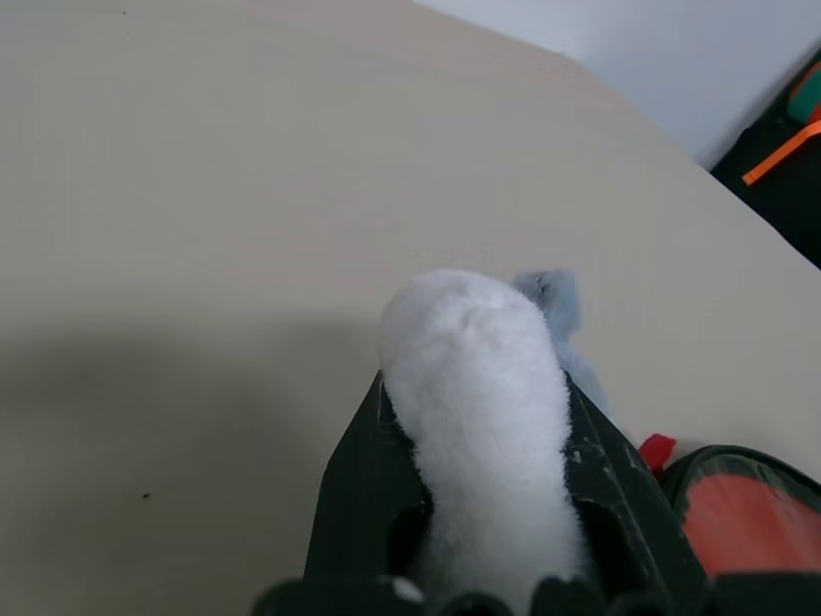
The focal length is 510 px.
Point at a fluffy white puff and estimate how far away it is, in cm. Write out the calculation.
Pixel: (475, 379)
Edges: (415, 452), (569, 430)
Span in the image = sqrt((569 - 415)^2 + (452 - 430)^2) = 156 px
Physical span: about 2.0 cm
Distance = focal length * physical span / span in the image = 510 * 2.0 / 156 = 6.5 cm
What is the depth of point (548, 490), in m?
0.059
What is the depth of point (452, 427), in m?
0.062
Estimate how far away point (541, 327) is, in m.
0.072
